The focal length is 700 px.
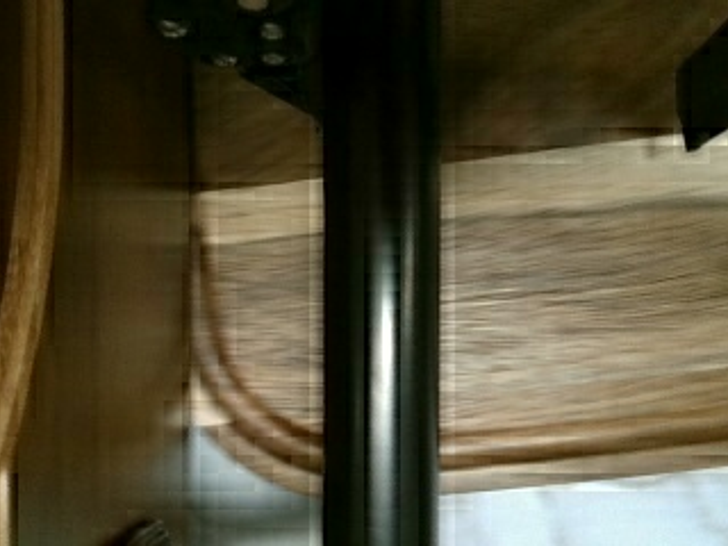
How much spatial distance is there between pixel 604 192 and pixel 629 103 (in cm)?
2.5

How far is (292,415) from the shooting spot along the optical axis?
19.5cm

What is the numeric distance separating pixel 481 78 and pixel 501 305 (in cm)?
6.3

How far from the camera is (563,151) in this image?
0.192 meters

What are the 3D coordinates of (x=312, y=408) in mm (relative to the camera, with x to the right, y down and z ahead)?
(-14, 38, 195)

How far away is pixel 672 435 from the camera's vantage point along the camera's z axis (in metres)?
0.197

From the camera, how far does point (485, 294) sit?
0.194 metres

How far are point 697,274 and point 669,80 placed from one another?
0.053 metres

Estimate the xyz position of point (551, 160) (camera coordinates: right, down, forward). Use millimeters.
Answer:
(51, -31, 192)

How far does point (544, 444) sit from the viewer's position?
0.197 metres

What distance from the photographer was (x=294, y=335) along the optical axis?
19.4 cm

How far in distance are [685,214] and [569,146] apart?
0.121ft

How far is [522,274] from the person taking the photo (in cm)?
19.3

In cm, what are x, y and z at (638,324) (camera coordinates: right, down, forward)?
(7.6, 1.4, 19.4)

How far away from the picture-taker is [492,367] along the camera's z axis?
0.195 meters

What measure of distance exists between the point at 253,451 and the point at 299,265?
5.3 centimetres

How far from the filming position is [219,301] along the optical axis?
19.3cm

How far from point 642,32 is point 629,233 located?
0.054 meters
